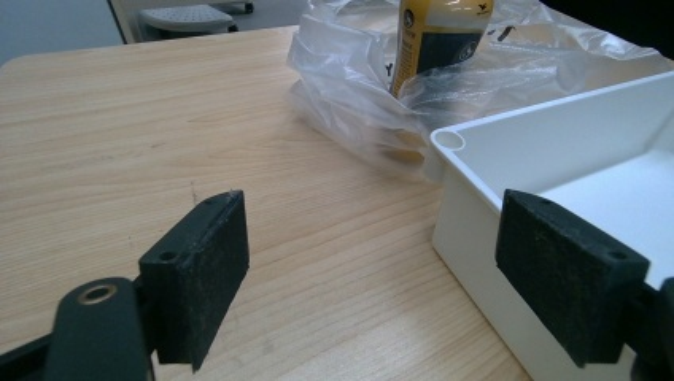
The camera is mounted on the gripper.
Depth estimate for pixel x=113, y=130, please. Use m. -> Around 0.298 meters.
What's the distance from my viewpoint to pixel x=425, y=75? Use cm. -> Somewhere near 21.9 centimeters.
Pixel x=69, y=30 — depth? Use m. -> 1.134 meters.
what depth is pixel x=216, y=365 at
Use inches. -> Pixel x=216, y=365 sits about 7.0 inches away.
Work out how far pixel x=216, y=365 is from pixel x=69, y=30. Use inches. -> I get 55.5 inches.
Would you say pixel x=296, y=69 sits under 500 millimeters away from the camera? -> yes
